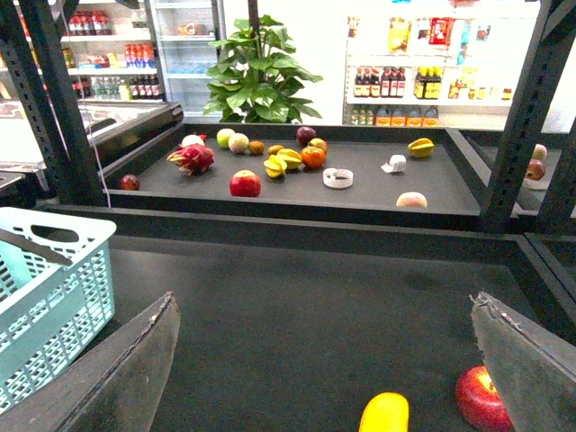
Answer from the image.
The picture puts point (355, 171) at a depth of 1253 mm.
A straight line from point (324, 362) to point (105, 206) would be 739 mm long.
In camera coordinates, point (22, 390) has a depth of 470 mm.
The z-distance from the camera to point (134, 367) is 77 mm.
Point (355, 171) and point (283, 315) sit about 717 mm from each other.
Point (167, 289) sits 743 mm from the camera.
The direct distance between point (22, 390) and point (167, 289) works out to 302 mm.
